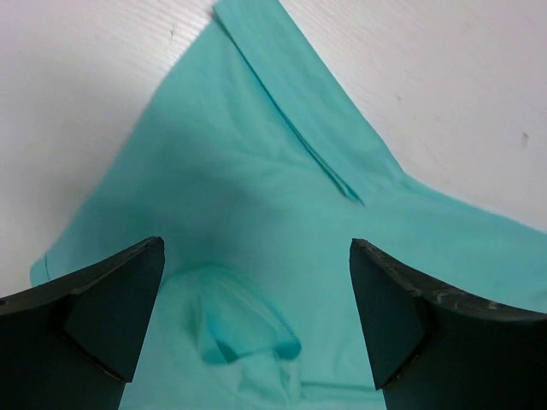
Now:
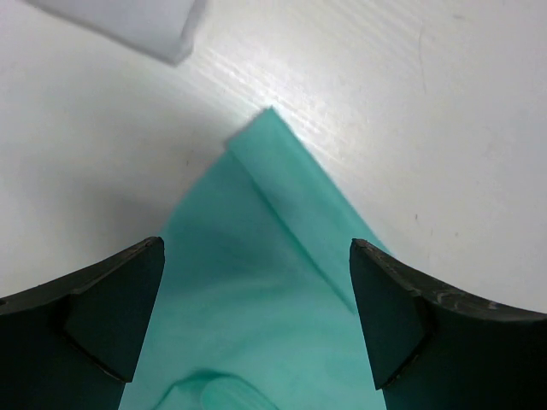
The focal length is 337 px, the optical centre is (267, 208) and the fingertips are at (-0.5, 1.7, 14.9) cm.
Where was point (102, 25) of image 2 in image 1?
out of view
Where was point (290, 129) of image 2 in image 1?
[281, 4]
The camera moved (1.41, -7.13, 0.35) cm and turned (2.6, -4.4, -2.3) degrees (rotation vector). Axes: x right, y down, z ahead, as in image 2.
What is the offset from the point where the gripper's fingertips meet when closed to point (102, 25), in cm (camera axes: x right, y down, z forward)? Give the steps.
Same point in image 1: out of view, so can't triangulate
Estimated depth: about 16.8 cm
Right of the camera: about -8.3 cm
Down from the camera: about -9.3 cm
From the fingertips = (right, down, depth) - fingertips = (-8.3, -9.3, 16.8) - (-0.5, 1.7, 14.9) = (-7.8, -11.0, 1.9) cm
Between the fingers? no
